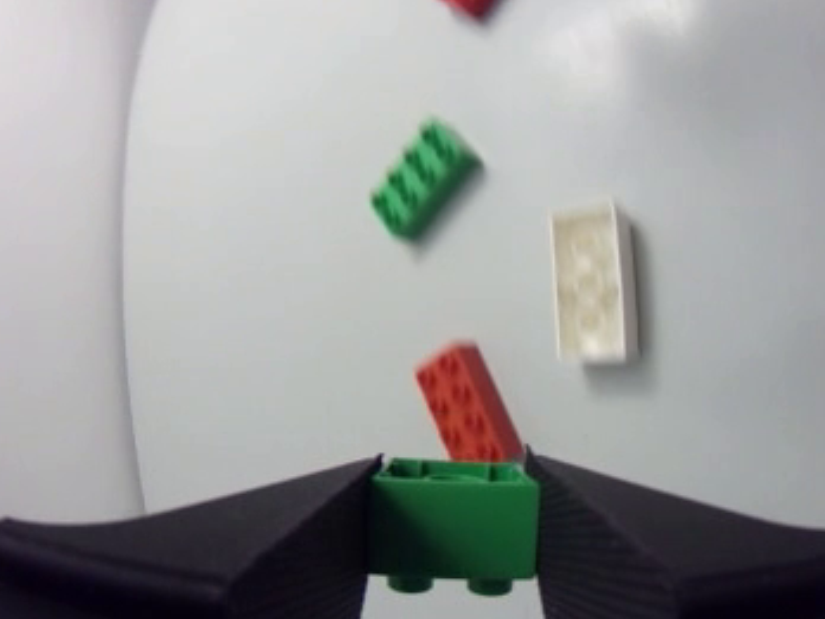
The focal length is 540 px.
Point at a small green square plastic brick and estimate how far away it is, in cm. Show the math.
Position in the image: (439, 162)
Opposite edges: (385, 224), (457, 136)
Span in pixels = √((457 − 385)² + (224 − 136)²) = 114 px
True span ≈ 6.3 cm
Depth = focal length × true span ÷ span in pixels = 540 × 6.3 ÷ 114 = 29.8 cm
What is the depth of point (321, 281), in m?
0.362
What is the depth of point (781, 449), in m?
0.187
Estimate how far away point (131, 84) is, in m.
0.708
